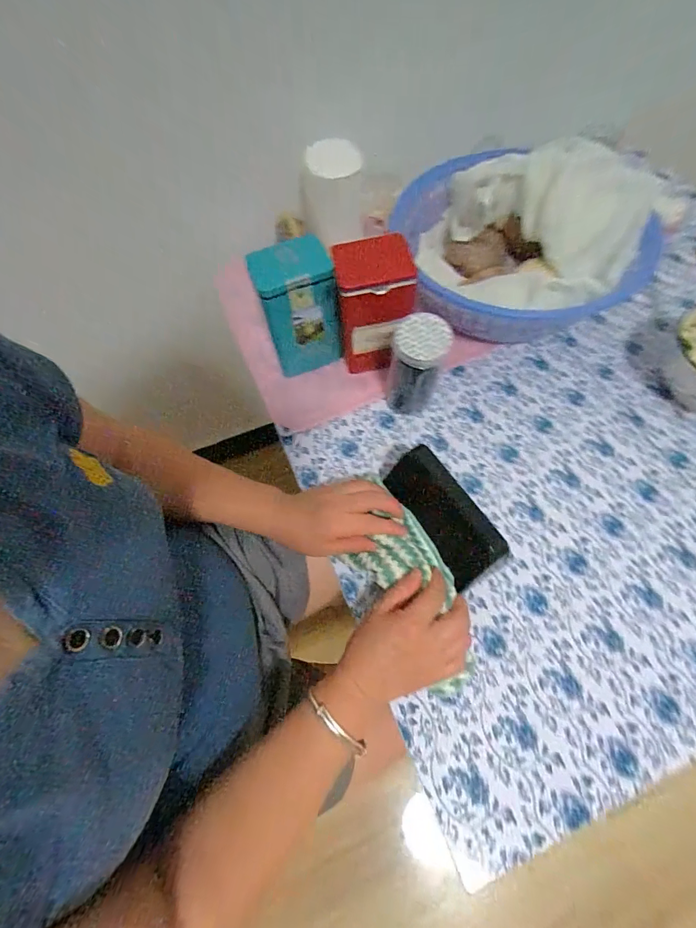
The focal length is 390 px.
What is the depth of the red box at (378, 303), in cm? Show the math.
Edges: (368, 237), (385, 368)
Physical size ≈ 15.6 cm
Apparent size = √((385 - 368)² + (368 - 237)²) = 132 px
Distance from the camera = focal length · physical size / apparent size = 390 · 15.6 / 132 = 46.1 cm
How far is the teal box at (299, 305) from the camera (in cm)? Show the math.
Edges: (281, 241), (324, 366)
Physical size ≈ 15.8 cm
Apparent size = √((324 - 281)² + (366 - 241)²) = 132 px
Distance from the camera = focal length · physical size / apparent size = 390 · 15.8 / 132 = 46.7 cm
